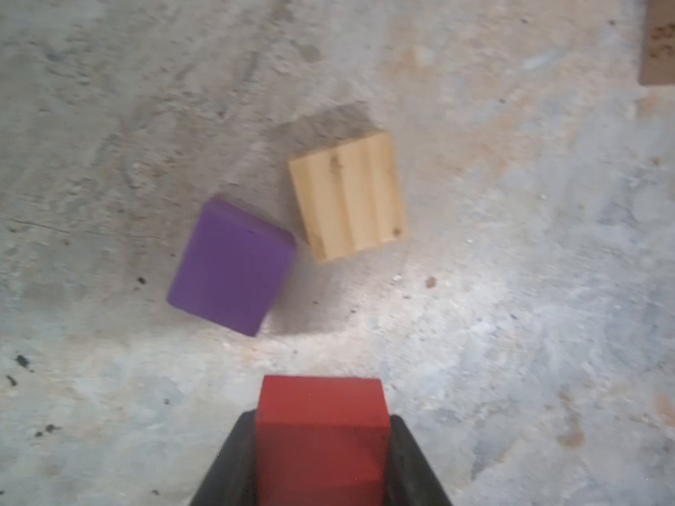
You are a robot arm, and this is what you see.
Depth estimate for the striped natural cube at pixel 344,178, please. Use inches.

~4.1in

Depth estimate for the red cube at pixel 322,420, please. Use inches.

~3.2in

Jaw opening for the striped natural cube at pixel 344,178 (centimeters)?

~2.9cm

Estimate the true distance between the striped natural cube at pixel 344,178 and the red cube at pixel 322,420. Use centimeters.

~5.7cm

